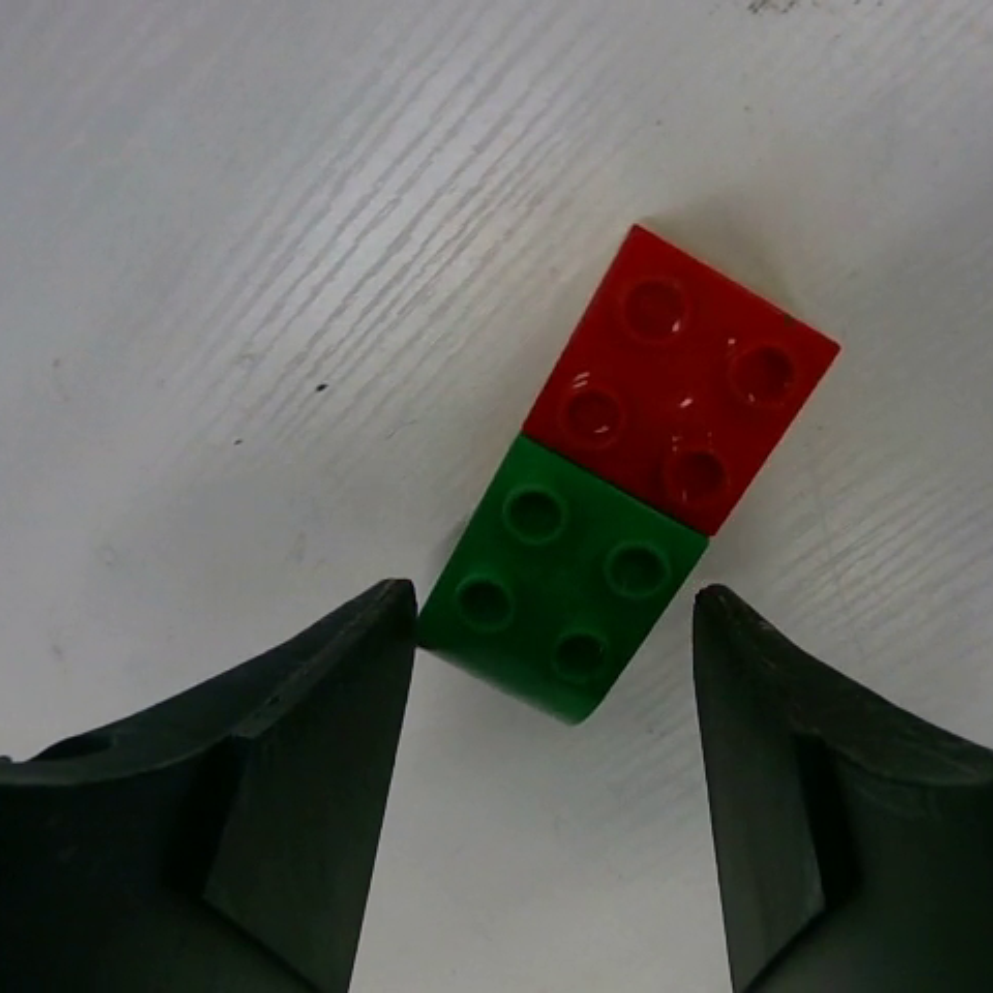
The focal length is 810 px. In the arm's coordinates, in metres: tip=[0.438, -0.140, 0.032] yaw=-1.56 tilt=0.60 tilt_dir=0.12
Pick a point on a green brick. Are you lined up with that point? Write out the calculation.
Green brick: at (561, 580)
Spot straight below the gripper: (548, 600)
Error right in the picture ≈ 0.005 m
Error up in the picture ≈ 0.016 m
Picture right, in the arm's axes = (cos(yaw), sin(yaw)) = (cos(-1.56), sin(-1.56)) = (0.011, -1.000)
Picture up, in the arm's axes = (-sin(yaw), cos(yaw)) = (1.000, 0.011)
Move = error right × picture right + error up × picture up = 0.005 × (0.011, -1.000) + 0.016 × (1.000, 0.011) = (0.016, -0.005) m
Target = tip + move = (0.438, -0.140) + (0.016, -0.005) = (0.454, -0.145) m
Distance to move = √(0.016² + (-0.005)²) = 0.017 m
Lined up (within 0.02 m)? 0.017 < 0.02, so yes
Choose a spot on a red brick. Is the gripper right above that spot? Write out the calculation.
Red brick: at (683, 377)
Spot straight below the gripper: (548, 600)
Error right in the picture ≈ 0.021 m
Error up in the picture ≈ 0.046 m
Picture right, in the arm's axes = (cos(yaw), sin(yaw)) = (cos(-1.56), sin(-1.56)) = (0.011, -1.000)
Picture up, in the arm's axes = (-sin(yaw), cos(yaw)) = (1.000, 0.011)
Move = error right × picture right + error up × picture up = 0.021 × (0.011, -1.000) + 0.046 × (1.000, 0.011) = (0.046, -0.020) m
Target = tip + move = (0.438, -0.140) + (0.046, -0.020) = (0.484, -0.160) m
Distance to move = √(0.046² + (-0.020)²) = 0.050 m
Lined up (within 0.02 m)? 0.050 ≥ 0.02, so no
